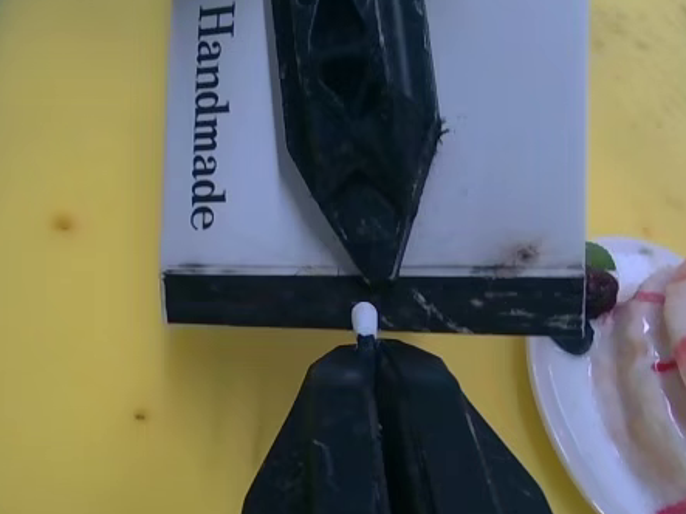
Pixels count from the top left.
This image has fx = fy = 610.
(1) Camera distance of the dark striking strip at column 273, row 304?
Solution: 11.9 cm
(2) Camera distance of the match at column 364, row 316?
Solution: 10.8 cm
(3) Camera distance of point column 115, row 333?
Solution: 15.8 cm
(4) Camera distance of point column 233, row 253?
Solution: 12.1 cm
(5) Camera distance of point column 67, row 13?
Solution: 20.5 cm
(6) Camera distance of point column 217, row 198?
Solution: 12.3 cm
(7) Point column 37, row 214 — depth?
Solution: 16.6 cm
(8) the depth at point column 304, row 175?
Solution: 11.4 cm
